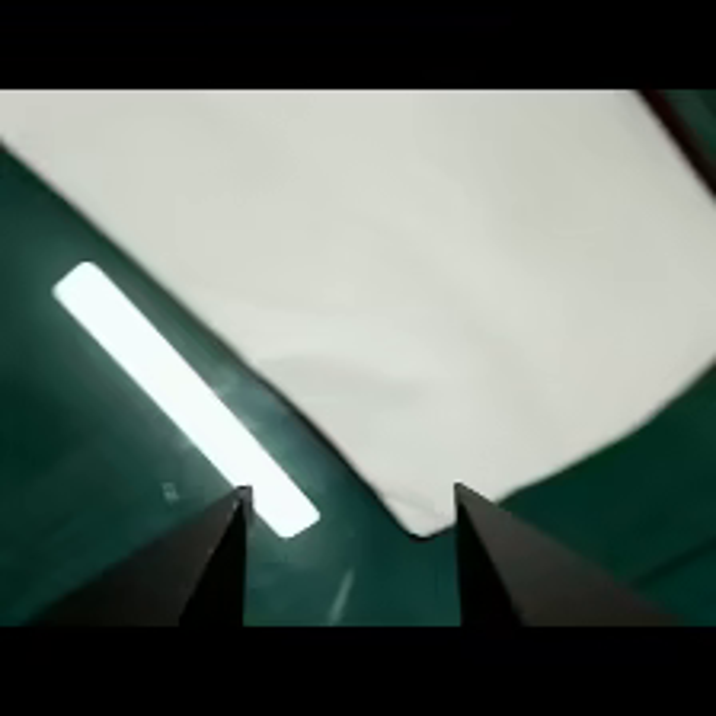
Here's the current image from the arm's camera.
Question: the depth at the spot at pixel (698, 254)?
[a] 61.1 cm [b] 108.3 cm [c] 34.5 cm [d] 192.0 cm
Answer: c

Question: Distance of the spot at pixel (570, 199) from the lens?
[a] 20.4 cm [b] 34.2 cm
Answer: b

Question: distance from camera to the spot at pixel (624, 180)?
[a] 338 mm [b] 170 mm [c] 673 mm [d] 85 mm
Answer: a

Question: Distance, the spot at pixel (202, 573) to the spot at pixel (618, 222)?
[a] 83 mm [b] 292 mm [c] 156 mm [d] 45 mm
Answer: b

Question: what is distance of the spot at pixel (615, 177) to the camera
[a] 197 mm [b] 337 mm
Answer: b

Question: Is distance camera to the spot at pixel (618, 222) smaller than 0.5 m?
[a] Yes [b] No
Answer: a

